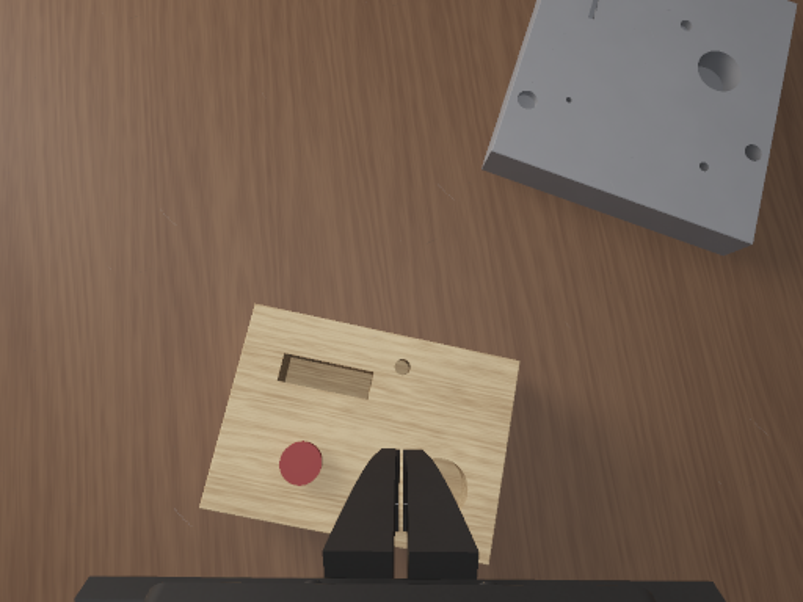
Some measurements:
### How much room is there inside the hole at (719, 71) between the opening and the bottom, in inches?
0.7 inches

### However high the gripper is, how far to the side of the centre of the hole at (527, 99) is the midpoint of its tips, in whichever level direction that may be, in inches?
9.5 inches

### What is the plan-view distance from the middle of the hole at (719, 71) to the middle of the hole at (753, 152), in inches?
2.6 inches

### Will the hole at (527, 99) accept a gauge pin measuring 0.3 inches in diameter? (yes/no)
yes

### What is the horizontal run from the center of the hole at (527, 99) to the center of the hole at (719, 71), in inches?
5.9 inches

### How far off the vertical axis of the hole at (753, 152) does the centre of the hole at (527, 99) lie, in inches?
6.5 inches

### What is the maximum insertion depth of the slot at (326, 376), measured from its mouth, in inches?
1.1 inches

